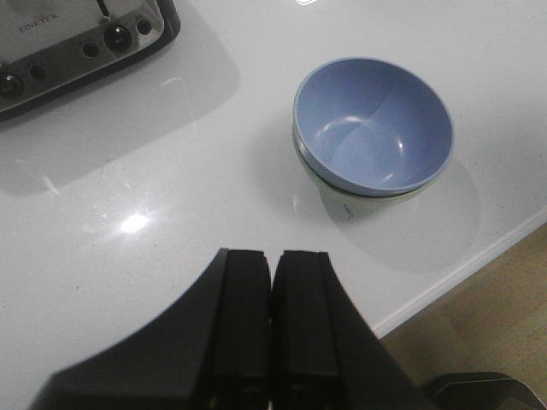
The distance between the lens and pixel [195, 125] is 43.8 cm.
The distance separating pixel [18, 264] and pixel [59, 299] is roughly 5.5 cm.
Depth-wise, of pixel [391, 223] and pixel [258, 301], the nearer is pixel [258, 301].
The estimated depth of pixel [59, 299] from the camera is 35.7 cm.
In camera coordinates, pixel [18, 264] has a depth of 37.4 cm.
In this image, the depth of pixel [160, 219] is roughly 38.9 cm.
